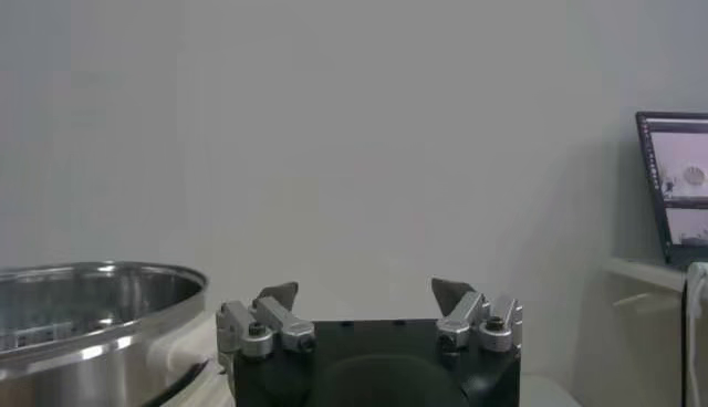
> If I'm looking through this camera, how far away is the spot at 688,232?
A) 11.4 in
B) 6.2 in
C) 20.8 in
C) 20.8 in
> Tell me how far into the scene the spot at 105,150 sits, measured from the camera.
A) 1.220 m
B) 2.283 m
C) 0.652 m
C) 0.652 m
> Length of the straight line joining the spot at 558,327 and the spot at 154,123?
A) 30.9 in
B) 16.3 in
A) 30.9 in
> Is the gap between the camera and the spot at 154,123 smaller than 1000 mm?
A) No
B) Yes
B) Yes
